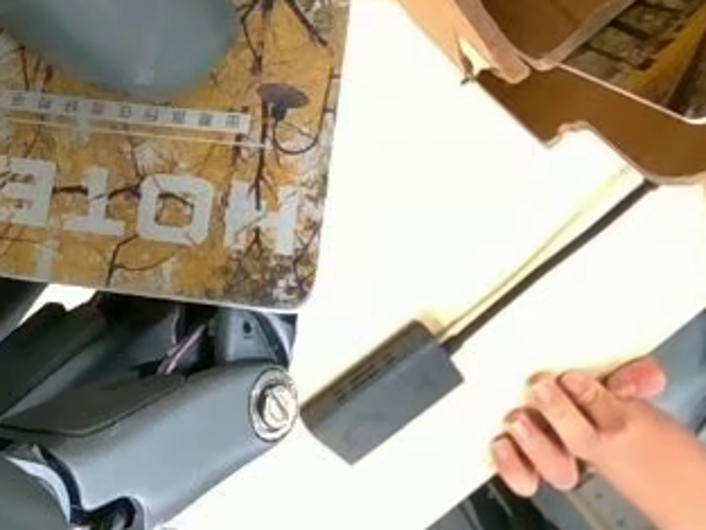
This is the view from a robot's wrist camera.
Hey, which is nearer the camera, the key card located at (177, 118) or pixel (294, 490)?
key card located at (177, 118)
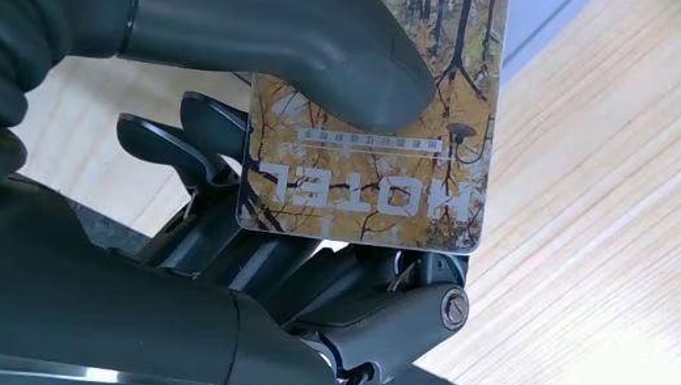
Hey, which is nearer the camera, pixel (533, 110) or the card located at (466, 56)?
card located at (466, 56)
